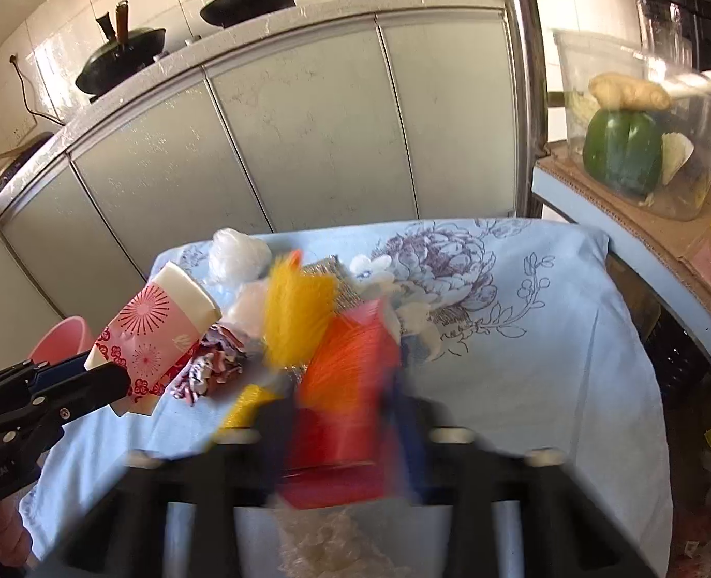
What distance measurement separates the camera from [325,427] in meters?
0.106

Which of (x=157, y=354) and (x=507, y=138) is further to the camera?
(x=507, y=138)

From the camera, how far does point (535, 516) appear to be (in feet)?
0.167

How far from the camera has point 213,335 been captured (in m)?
0.210

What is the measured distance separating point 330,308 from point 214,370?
10.4 centimetres

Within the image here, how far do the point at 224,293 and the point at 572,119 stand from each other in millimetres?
433

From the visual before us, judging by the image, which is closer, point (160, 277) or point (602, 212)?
point (160, 277)

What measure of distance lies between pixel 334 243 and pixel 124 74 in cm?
88.9

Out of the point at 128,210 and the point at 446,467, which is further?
the point at 128,210

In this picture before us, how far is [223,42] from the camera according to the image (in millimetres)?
465

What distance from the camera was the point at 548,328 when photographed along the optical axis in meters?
0.199

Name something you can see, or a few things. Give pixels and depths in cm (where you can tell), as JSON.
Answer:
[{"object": "yellow foam net", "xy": [297, 315]}, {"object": "red carton", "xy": [346, 397], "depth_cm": 11.8}]

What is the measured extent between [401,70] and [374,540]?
2.687 ft

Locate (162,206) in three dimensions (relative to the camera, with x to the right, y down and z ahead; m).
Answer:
(-0.467, -0.203, 0.657)

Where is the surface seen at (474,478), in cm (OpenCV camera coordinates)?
(2.9, 4.5, 6.2)

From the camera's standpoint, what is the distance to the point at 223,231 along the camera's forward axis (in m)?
0.291

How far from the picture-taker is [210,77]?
20.29 inches

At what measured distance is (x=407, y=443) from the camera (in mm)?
84
